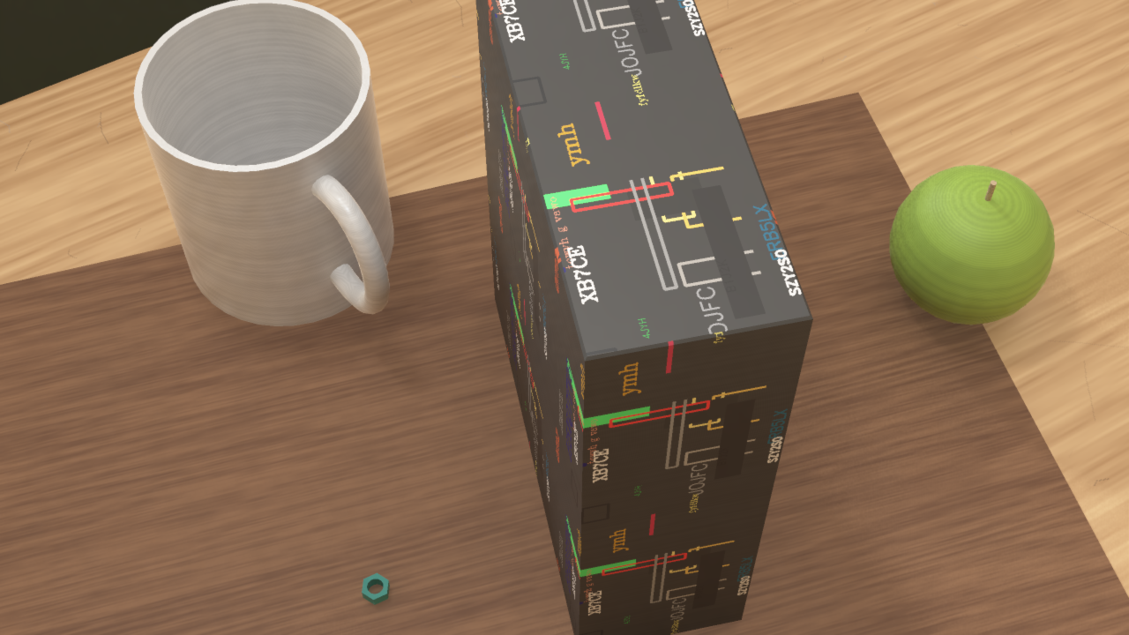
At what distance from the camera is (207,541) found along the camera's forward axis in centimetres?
60.5

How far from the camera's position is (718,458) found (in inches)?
18.60

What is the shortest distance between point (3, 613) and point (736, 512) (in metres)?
0.285

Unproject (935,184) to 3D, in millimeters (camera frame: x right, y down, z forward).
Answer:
(152, -54, 634)

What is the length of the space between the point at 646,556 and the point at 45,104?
0.393m

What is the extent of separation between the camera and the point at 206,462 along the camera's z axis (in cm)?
62.4

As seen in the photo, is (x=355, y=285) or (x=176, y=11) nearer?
(x=355, y=285)

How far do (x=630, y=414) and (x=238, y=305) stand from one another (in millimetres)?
268

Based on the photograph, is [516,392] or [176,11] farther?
[176,11]

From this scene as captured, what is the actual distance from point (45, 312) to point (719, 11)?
1.154 ft

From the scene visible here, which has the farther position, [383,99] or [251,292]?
[383,99]

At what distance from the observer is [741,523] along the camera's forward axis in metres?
0.515

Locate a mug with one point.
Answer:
(261, 113)

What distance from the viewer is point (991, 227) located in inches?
24.26

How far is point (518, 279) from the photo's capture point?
0.550 meters

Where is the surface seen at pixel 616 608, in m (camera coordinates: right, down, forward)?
(0.018, 0.103, 0.550)

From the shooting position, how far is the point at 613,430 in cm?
44.4

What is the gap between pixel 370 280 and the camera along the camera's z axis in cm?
59.9
